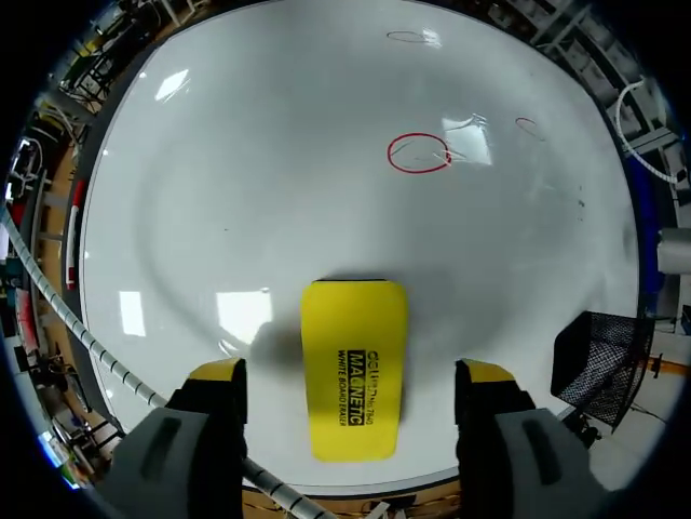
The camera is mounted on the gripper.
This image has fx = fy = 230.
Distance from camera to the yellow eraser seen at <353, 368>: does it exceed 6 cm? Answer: Yes
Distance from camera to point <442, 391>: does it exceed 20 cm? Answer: No
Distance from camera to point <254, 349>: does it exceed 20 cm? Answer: No
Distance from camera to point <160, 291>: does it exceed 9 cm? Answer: Yes
